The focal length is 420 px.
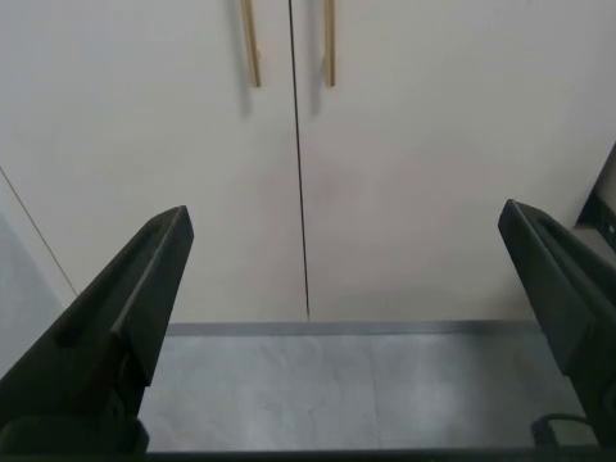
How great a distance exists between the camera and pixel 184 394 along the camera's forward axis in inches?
32.05

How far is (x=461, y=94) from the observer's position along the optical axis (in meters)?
0.50

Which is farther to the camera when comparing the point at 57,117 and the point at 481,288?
the point at 481,288

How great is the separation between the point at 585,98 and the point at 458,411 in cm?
57.3

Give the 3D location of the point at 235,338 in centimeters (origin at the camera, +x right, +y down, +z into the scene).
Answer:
(-15.6, 23.2, 90.8)

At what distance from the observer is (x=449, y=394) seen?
31.46 inches

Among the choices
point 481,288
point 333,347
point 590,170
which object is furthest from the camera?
point 333,347

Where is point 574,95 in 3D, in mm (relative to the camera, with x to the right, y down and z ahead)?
(322, -164, 496)

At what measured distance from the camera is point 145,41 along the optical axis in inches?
18.26

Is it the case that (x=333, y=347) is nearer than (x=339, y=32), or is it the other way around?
(x=339, y=32)

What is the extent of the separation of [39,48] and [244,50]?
22.7 cm

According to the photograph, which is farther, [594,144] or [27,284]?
[27,284]

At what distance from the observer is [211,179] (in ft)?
1.91

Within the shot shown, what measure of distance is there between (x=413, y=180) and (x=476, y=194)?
9.8 cm

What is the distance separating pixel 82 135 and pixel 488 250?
612 mm

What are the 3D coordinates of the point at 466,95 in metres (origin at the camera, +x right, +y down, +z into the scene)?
(0.191, -0.163, 0.500)

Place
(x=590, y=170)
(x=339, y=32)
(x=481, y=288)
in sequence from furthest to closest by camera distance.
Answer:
1. (x=481, y=288)
2. (x=590, y=170)
3. (x=339, y=32)

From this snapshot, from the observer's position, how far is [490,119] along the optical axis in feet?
1.71

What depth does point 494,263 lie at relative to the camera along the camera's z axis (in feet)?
2.26

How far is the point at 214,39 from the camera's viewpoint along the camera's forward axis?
18.17 inches

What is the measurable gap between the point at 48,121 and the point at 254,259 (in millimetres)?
340

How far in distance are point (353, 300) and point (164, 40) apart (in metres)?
0.51

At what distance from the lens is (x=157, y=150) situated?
55.2cm
